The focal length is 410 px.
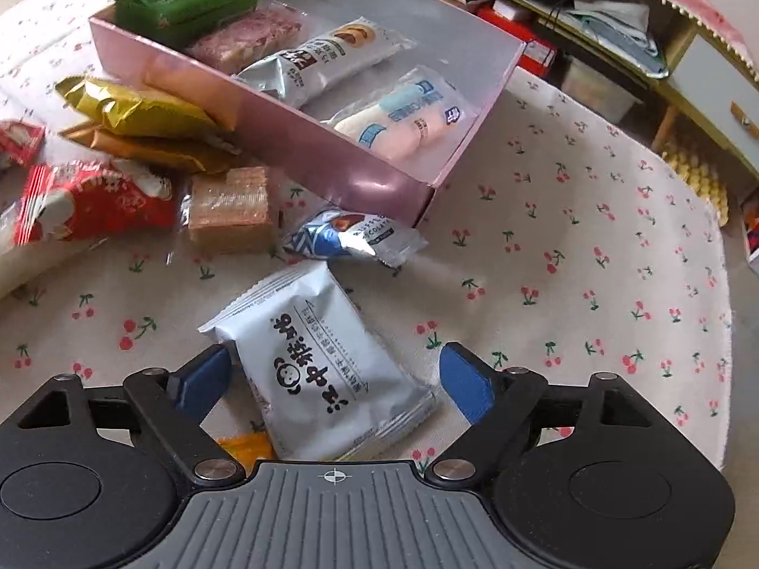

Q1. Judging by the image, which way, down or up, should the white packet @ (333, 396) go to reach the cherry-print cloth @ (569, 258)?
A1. Up

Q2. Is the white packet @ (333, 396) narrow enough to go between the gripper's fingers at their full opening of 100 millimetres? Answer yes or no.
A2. Yes

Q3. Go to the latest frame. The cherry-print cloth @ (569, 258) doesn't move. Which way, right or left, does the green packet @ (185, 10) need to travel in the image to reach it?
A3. Right

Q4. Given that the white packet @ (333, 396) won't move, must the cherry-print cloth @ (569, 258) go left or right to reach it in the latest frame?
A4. Left

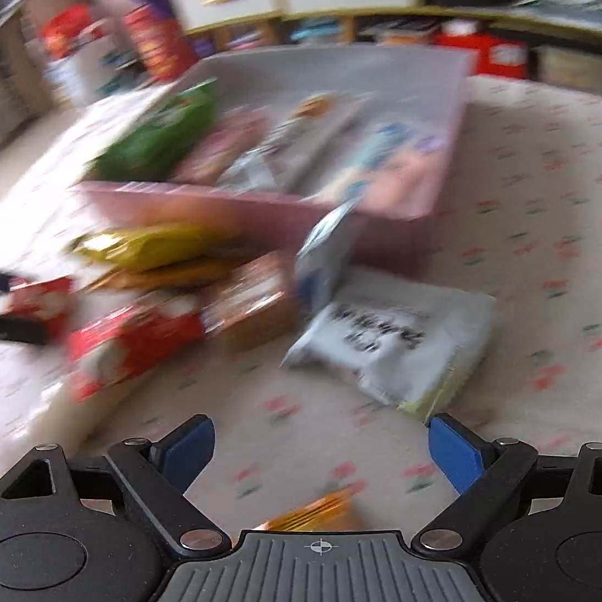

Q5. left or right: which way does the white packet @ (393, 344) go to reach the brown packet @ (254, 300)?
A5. Left

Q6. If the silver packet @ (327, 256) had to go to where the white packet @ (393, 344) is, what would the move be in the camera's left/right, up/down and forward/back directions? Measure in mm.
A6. Right: 27 millimetres, down: 36 millimetres and back: 5 millimetres

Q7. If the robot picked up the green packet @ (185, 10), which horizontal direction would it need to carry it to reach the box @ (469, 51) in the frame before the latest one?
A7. Right

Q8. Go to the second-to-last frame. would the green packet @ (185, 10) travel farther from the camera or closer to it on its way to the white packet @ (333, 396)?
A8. Closer

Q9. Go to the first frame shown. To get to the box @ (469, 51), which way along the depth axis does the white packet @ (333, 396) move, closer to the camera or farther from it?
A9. Farther

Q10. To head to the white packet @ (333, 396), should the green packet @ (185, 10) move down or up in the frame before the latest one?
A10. Down

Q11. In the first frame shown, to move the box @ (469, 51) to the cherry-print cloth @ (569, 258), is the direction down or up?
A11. Down

